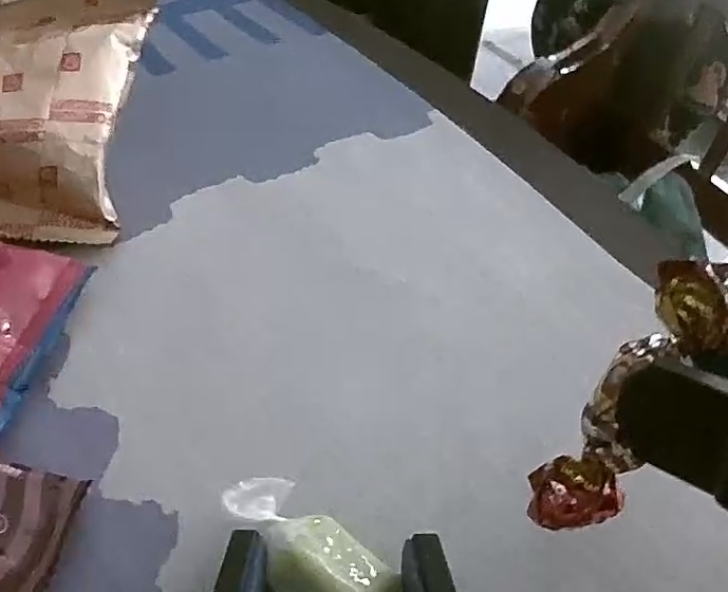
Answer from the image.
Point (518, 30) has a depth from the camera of 208.1 centimetres.
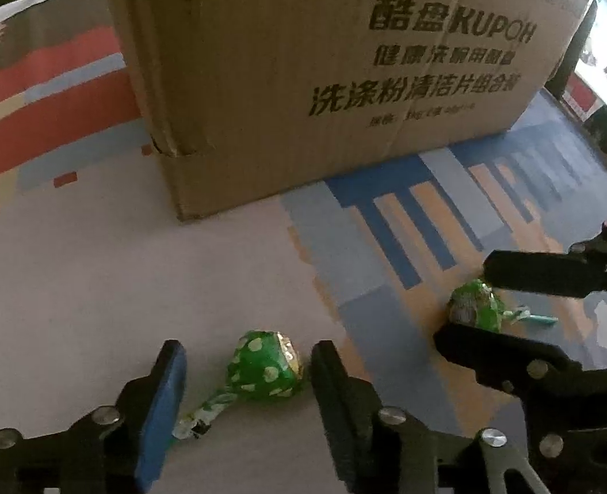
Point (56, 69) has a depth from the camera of 19.4 centimetres.
